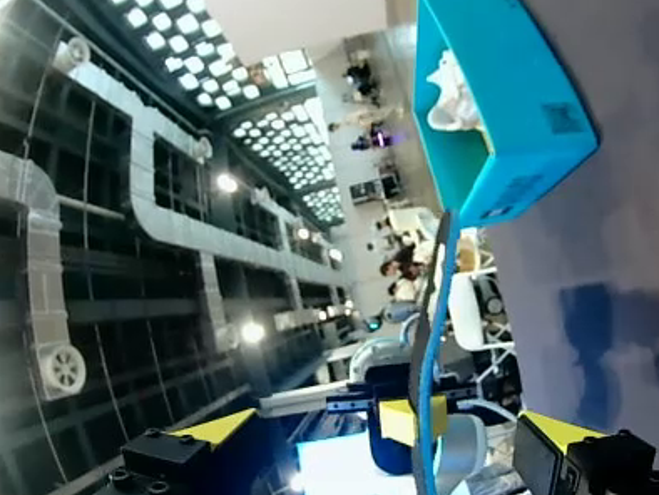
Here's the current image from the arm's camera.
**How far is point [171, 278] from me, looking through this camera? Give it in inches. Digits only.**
235.1

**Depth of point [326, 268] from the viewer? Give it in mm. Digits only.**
8187

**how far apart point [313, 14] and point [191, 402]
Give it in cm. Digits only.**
681.4

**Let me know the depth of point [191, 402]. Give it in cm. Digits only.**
558.6

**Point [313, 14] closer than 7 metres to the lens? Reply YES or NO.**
YES

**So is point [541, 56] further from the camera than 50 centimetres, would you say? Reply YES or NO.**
NO

